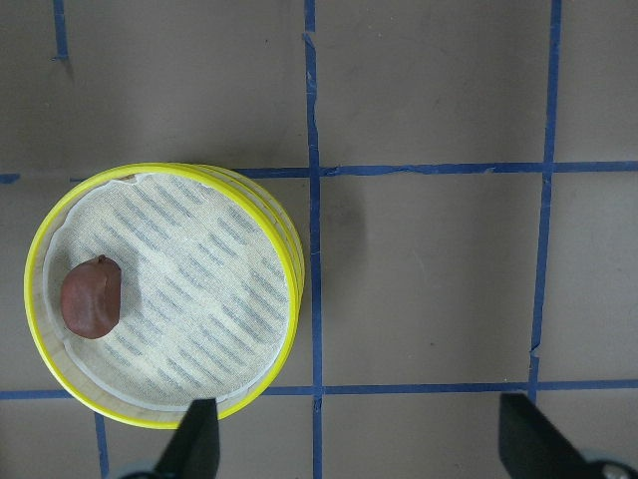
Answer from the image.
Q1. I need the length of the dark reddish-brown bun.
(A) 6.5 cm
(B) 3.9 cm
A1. A

